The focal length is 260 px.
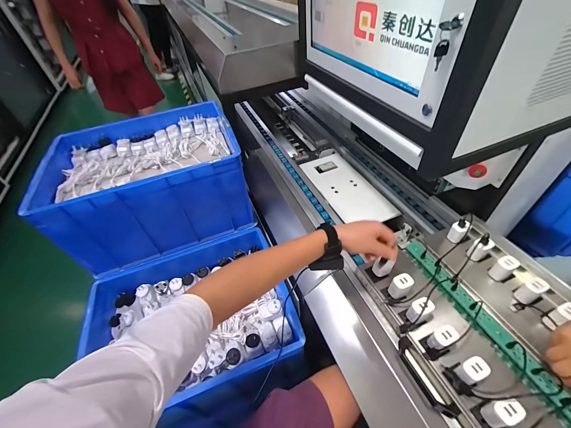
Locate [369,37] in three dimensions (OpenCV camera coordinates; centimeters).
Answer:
(19.1, -40.0, 58.7)

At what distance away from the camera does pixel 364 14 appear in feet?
1.90

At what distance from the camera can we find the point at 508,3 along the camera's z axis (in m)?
0.35

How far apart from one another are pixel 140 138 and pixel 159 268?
0.44m

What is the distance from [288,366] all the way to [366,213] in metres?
0.55

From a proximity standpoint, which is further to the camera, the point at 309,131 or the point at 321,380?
the point at 309,131

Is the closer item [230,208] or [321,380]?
[321,380]

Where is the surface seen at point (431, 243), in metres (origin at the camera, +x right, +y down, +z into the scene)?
(0.396, 0.081, 0.703)

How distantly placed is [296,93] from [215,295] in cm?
128.6

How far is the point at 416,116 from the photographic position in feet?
1.74

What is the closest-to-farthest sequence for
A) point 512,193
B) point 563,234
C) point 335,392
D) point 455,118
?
point 455,118, point 335,392, point 512,193, point 563,234

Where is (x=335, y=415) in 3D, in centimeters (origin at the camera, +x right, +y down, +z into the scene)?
(10.3, 41.0, 52.8)

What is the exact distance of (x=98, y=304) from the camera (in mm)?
756

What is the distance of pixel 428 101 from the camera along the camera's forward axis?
502mm

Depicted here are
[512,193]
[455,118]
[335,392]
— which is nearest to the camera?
[455,118]

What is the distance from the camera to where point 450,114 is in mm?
474

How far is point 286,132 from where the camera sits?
1.68 meters

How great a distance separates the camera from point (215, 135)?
86.9 centimetres

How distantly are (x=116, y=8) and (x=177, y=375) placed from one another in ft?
6.38

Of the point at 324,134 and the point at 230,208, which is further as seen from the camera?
the point at 324,134

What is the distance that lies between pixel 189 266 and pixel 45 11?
1711mm

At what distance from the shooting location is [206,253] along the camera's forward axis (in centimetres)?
89.2

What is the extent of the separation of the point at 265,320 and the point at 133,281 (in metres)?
0.43
